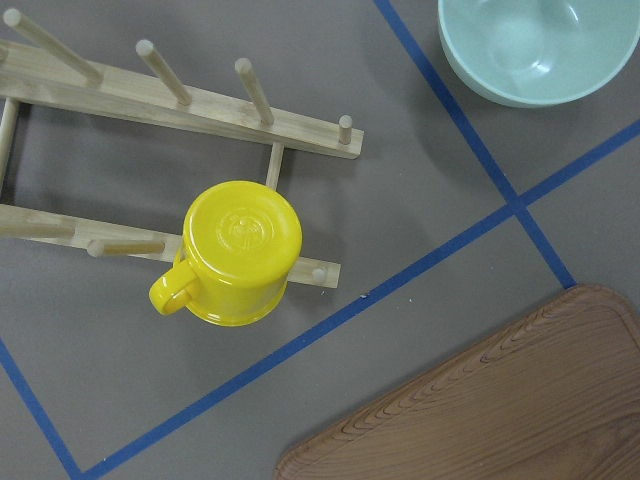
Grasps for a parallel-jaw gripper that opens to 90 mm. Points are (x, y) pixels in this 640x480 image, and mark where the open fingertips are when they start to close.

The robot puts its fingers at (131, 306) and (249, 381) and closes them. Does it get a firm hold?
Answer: No

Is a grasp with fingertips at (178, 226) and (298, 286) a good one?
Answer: Yes

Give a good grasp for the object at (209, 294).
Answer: [[174, 227], [300, 293]]

